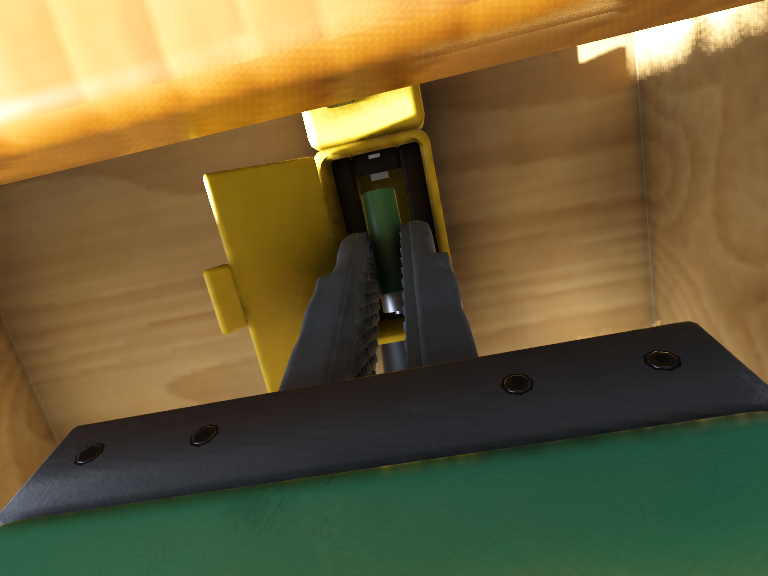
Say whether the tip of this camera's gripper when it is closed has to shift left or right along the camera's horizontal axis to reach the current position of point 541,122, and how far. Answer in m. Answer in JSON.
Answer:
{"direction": "right", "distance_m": 0.072}

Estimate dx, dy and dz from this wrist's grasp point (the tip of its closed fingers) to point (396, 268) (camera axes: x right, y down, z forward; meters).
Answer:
(0.002, 0.006, -0.008)

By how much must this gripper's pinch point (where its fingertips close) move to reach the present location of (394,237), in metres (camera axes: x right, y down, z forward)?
(0.002, -0.006, -0.008)

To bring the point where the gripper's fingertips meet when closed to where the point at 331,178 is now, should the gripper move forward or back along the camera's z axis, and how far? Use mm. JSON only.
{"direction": "forward", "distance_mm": 20}

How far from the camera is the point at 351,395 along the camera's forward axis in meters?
0.07

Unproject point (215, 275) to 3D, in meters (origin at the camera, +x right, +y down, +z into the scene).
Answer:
(-0.058, -0.004, 0.154)

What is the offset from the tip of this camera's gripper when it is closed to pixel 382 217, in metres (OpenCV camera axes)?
(-0.003, -0.014, -0.009)

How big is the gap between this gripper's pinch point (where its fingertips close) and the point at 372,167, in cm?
4.8

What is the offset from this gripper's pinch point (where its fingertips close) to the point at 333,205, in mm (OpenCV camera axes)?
(-25, -22, 12)

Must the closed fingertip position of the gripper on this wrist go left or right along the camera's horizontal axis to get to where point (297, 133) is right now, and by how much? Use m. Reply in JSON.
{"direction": "left", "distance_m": 0.045}

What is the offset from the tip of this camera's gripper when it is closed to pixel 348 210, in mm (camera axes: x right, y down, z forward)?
(-19, -23, 28)

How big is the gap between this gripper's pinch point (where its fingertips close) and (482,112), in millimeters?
87

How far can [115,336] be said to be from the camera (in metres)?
0.26

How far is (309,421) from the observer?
70 millimetres

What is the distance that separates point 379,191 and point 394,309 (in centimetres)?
4.7

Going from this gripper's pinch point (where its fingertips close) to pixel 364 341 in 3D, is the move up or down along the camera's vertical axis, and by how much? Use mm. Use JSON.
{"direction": "down", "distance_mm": 29}

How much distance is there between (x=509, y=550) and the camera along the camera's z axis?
0.149 ft

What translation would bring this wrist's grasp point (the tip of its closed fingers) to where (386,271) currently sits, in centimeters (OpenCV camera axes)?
(-0.2, 0.7, -0.7)
